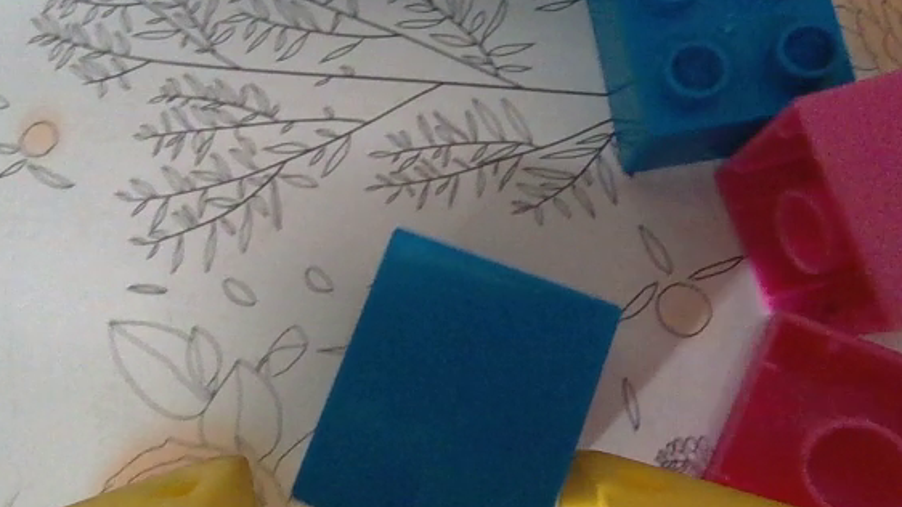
Q1. Sweeping your gaze up the frame from its lower edge, which would you notice first, the blue lego at pixel 445,440 or the pink brick at pixel 816,193?
A1. The blue lego.

Q2. In the camera image, which way does the gripper travel when it goes straight from the blue lego at pixel 445,440 over to the pink brick at pixel 816,193: right or left?
A2. Right.

